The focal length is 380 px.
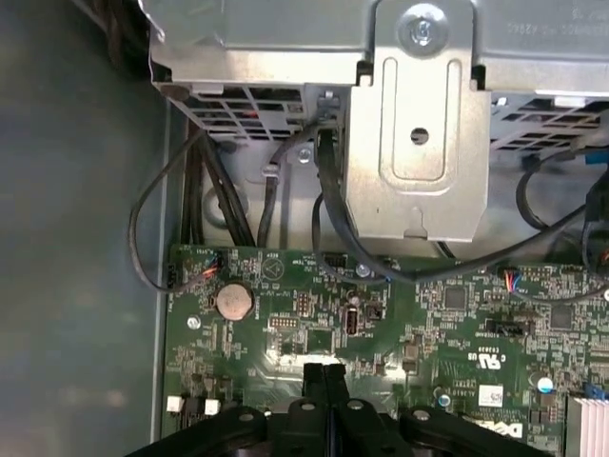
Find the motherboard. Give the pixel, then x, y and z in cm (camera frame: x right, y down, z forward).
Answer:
(381,313), at (4.4, 4.5, 21.1)

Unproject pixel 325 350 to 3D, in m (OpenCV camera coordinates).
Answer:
(0.013, 0.066, 0.212)

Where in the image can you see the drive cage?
(420, 114)

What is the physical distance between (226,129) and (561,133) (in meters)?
0.17

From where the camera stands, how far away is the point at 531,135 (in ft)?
0.60

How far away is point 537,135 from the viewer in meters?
0.18

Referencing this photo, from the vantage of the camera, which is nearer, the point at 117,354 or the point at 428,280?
the point at 117,354

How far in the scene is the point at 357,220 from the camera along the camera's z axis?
0.428 feet

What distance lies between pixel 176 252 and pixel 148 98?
0.08 metres

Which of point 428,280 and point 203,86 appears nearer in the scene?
point 203,86

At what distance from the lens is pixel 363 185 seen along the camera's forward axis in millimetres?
130

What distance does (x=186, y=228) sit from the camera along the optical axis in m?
0.23

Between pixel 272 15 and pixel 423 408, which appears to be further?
pixel 272 15

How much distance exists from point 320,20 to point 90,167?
0.10m

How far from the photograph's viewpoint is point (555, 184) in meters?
0.22

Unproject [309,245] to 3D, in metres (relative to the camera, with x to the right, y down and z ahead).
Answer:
(0.004, 0.007, 0.227)

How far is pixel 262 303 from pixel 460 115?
0.14m

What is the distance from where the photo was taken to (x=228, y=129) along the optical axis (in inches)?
7.88

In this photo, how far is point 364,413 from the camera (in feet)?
0.35
